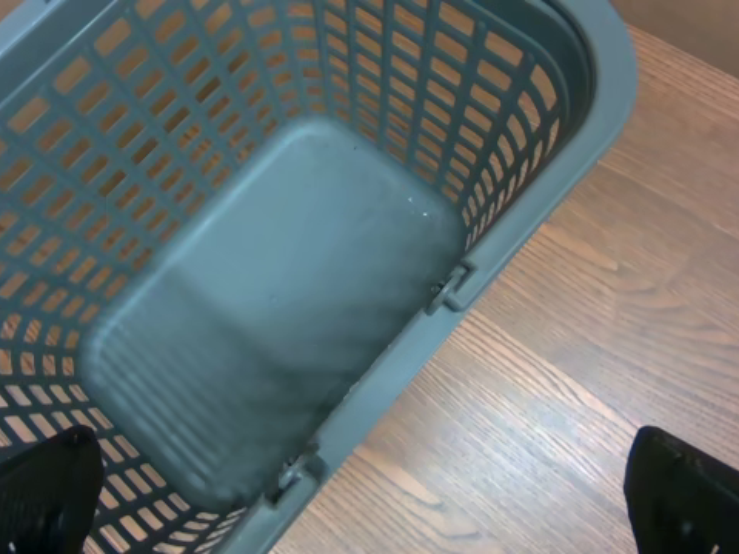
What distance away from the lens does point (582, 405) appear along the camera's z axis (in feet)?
1.529

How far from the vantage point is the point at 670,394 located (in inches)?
18.36

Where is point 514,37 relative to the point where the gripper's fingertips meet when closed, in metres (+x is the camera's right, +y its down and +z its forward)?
(0.082, -0.163, 0.175)

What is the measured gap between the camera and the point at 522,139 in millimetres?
320

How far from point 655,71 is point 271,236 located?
0.456 metres

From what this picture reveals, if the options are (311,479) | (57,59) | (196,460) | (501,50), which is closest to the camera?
(311,479)

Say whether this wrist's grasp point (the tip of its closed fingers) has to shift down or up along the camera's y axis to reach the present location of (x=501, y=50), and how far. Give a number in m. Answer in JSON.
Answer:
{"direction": "up", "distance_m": 0.169}

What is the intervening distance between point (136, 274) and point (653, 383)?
0.498 meters

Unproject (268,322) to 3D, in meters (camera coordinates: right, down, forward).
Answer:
(-0.095, 0.043, 0.468)

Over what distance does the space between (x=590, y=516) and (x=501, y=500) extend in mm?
78

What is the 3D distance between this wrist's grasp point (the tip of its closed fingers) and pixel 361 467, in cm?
39.0

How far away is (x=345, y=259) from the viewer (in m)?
0.481

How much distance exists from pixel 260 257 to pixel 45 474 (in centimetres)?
41.5

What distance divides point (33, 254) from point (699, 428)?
575 mm

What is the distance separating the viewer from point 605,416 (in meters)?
0.463

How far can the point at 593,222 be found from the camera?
0.513m

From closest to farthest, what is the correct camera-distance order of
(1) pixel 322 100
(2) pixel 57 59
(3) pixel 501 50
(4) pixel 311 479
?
(4) pixel 311 479 → (2) pixel 57 59 → (3) pixel 501 50 → (1) pixel 322 100

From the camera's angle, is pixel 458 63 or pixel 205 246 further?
pixel 205 246

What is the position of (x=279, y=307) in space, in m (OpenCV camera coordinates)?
(-0.085, 0.029, 0.471)

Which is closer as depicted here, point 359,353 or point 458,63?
point 458,63

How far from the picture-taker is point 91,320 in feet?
1.504

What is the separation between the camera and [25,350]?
1.285 feet

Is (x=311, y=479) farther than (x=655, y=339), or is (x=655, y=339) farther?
(x=655, y=339)

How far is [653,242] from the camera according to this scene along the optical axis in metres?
0.506

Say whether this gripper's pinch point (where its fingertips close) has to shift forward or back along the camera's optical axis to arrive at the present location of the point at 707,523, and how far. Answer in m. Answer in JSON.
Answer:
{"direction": "back", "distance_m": 0.023}

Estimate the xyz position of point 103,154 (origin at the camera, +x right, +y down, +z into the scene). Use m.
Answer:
(-0.186, -0.086, 0.343)

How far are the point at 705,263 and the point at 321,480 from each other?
18.86 inches
